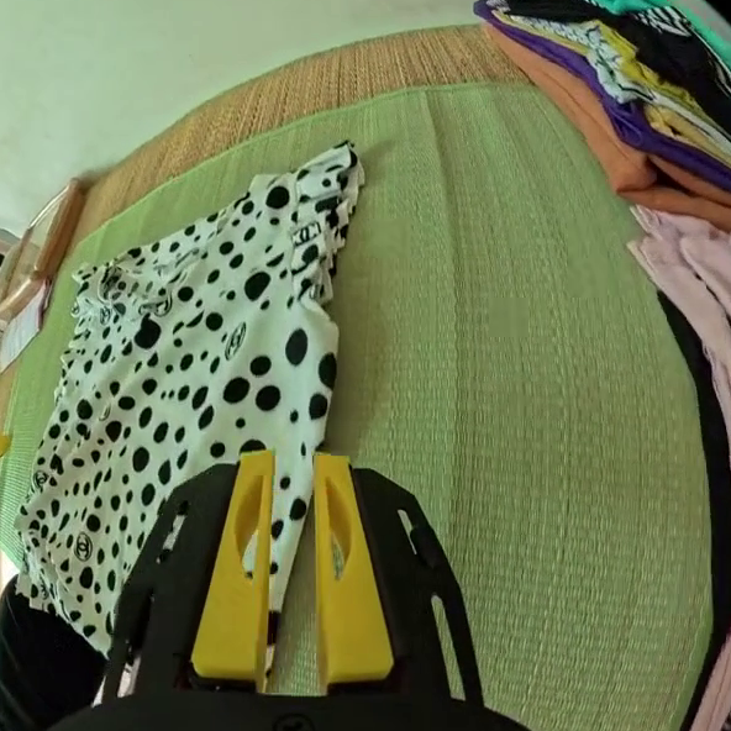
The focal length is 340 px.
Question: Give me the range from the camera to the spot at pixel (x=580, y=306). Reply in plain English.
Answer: Roughly 28.0 cm from the viewpoint.

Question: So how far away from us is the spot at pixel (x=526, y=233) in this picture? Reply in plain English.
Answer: The camera is 32.3 cm from the spot at pixel (x=526, y=233).

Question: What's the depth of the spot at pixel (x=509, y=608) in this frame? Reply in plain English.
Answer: That's 20.5 cm.

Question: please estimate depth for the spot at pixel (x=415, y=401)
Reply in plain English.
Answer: That's 29.3 cm.

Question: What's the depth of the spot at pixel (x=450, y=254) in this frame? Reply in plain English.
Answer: The spot at pixel (x=450, y=254) sits about 33.7 cm away.

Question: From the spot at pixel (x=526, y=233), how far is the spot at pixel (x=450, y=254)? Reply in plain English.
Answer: Roughly 8.0 cm.

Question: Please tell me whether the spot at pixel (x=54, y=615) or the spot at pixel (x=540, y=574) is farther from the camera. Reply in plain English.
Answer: I'd go with the spot at pixel (x=54, y=615).

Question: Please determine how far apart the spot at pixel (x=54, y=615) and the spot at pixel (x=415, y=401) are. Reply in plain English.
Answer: ~66.4 cm

